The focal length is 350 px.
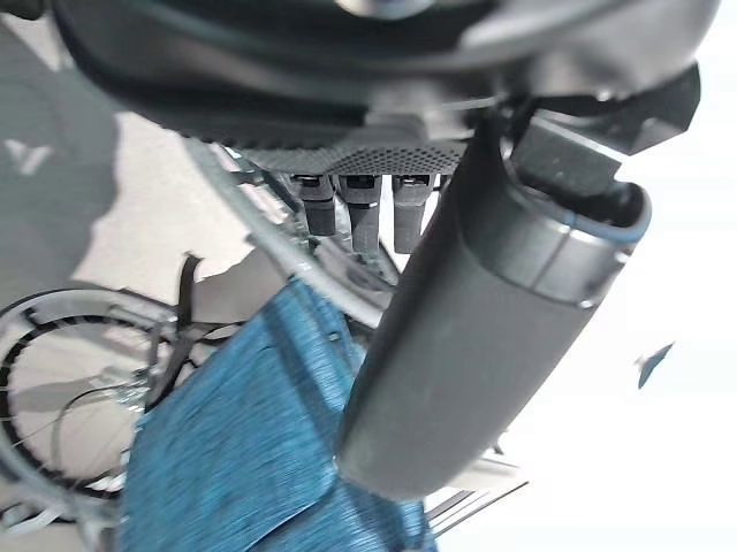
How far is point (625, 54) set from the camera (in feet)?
0.137

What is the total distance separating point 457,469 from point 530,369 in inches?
1.36

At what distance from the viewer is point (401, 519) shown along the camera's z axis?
33.8 cm

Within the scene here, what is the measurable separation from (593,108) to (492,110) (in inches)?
0.52

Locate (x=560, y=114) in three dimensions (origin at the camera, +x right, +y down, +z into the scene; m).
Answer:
(0.023, -0.024, 0.047)

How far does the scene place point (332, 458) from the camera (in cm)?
36.9

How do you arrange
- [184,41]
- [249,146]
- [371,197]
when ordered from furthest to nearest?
[371,197] > [249,146] > [184,41]

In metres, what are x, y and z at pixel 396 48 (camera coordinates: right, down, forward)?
(0.001, -0.029, 0.043)

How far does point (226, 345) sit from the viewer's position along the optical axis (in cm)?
58.0

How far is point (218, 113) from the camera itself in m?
0.053

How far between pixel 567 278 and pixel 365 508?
360 mm

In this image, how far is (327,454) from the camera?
373mm

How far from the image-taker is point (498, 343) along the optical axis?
0.061 meters

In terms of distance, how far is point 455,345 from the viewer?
0.207 feet

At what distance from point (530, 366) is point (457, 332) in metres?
0.014

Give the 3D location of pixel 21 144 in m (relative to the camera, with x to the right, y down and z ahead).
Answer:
(-0.582, -0.231, 0.547)

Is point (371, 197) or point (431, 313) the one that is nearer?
point (431, 313)

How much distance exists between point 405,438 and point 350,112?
0.066 metres

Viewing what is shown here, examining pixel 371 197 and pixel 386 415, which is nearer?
pixel 386 415

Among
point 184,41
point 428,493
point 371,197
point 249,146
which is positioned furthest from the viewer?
point 371,197

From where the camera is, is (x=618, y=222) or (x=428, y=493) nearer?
(x=618, y=222)

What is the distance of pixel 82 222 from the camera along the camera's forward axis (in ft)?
2.120
